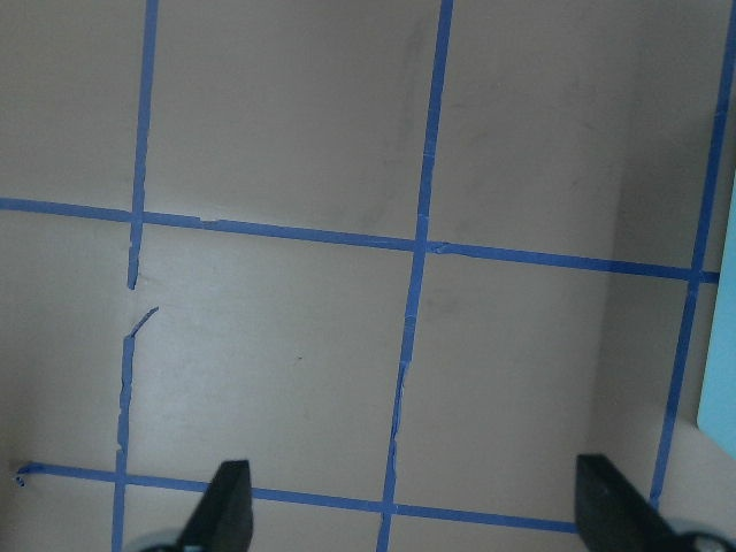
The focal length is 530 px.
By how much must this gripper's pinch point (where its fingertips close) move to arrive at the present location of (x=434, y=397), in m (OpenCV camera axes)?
(0.042, 0.051, 0.312)

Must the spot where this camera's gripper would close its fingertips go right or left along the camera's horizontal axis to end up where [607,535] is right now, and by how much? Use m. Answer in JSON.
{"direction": "right", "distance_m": 0.044}

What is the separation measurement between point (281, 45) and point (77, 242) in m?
0.245

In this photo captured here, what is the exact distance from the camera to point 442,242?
0.456 metres

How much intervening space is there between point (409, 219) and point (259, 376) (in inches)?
7.59

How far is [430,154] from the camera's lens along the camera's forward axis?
44.8cm

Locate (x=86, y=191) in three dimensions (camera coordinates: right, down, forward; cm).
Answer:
(-24.9, -7.0, 45.8)

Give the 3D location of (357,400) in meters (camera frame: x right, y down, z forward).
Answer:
(-0.016, 0.114, 0.473)

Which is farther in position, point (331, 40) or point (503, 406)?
point (503, 406)

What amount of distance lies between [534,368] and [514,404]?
0.119ft

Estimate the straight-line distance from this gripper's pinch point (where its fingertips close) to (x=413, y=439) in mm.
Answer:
330

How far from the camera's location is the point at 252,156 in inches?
17.78

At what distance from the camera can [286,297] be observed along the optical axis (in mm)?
464

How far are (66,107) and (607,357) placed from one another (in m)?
0.513

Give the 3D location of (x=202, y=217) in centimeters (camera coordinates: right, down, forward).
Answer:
(-14.8, -4.7, 45.8)

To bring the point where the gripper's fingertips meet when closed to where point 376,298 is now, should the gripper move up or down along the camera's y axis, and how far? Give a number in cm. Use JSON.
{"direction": "up", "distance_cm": 3.7}

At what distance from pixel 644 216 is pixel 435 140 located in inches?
7.43

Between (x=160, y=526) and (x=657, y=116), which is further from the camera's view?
(x=160, y=526)

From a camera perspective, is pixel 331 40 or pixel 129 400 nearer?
pixel 331 40

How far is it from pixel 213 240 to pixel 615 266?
34.7cm

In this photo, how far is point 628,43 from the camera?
1.426 feet

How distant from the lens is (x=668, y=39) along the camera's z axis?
0.434 metres

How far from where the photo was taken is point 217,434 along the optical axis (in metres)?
0.480

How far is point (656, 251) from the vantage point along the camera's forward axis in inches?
17.83

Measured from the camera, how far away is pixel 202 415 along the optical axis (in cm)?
47.8
